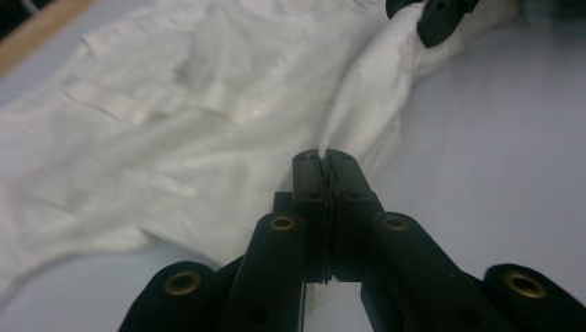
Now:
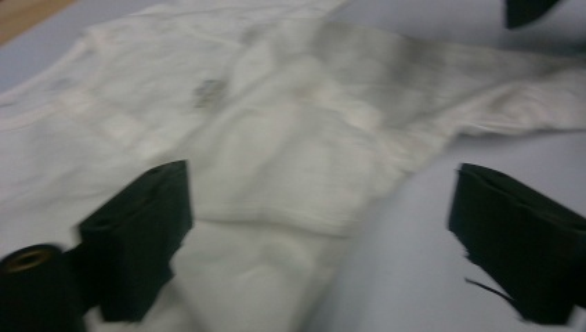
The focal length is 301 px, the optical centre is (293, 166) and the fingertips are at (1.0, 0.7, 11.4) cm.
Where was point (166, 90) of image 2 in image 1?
[151, 72]
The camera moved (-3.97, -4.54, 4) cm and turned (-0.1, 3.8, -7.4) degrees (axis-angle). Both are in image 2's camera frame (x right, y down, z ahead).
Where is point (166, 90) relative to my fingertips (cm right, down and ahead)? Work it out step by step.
In image 1: (151, 72)
Lens distortion: small
Without the rotation = (151, 72) rotated by (0.1, -3.8, 7.4) degrees = (140, 49)
Disparity in y = 49 − 90 = -41 px
Pixels from centre = 49 − 166 = -117 px
Depth = (focal length × move down − pixels from centre × move ahead) / disparity = (301 × (-4.54) − (-117) × 4) / (-41) = (-1366.54 − (-468)) / (-41) = -898.54 / (-41) = 21.9 cm
Right of the camera = (x − centre x) × depth / focal length = (166 − 293) × 21.9 / 301 = -9.2 cm
Down from the camera = (y − centre y) × depth / focal length = (90 − 166) × 21.9 / 301 = -5.5 cm
Offset = (right, down, depth) − fingertips = (-9.2, -5.5, 21.9) − (1.0, 0.7, 11.4) = (-10.2, -6.2, 10.5) cm
Between the fingers? no
